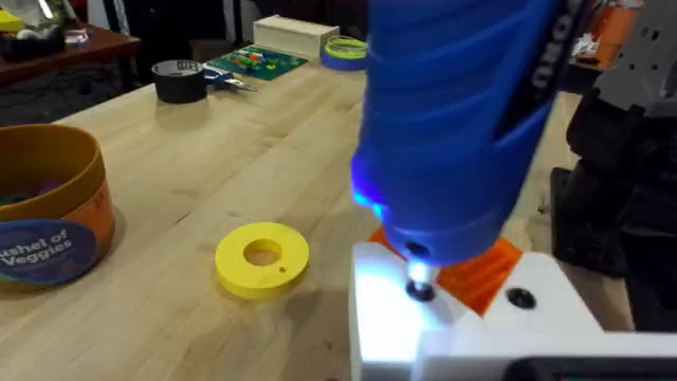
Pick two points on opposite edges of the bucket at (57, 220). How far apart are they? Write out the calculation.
True size ≈ 15.1 cm
Opposite edges: (57, 125), (57, 284)
Size in the image = 284 − 125 = 159 px
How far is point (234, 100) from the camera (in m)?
0.689
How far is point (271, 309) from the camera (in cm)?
33.6
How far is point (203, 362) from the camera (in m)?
0.293
